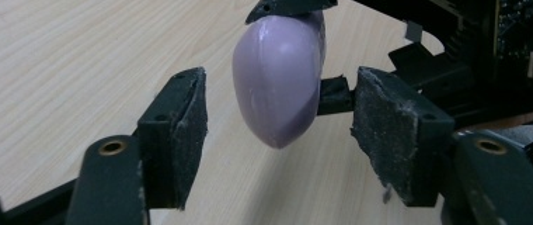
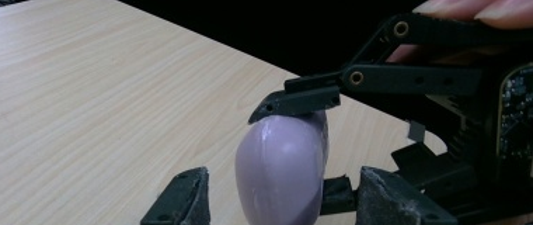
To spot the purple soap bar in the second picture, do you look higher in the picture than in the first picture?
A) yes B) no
B
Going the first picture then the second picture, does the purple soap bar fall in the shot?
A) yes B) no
A
